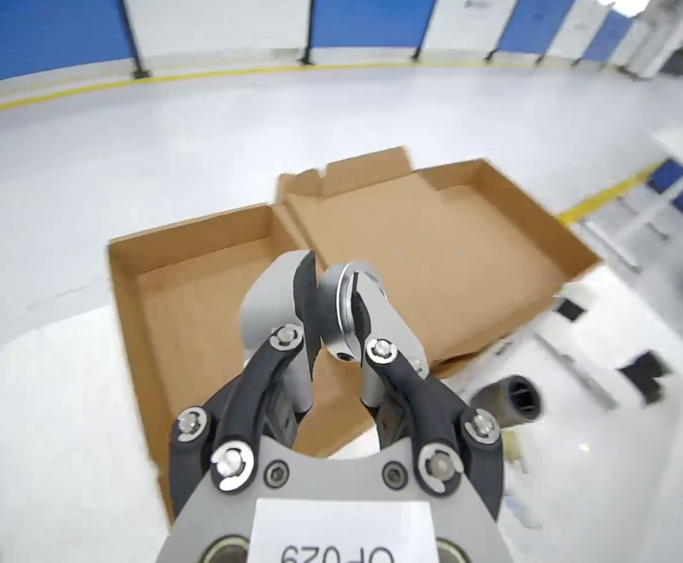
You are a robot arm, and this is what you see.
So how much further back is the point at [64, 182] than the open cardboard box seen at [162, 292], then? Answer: ~0.92 meters
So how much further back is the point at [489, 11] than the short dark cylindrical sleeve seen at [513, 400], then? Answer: ~2.72 meters
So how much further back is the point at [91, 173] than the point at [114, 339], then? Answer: ~1.03 meters
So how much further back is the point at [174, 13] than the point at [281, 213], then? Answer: ~1.44 meters
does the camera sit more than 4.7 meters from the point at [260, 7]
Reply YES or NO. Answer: NO
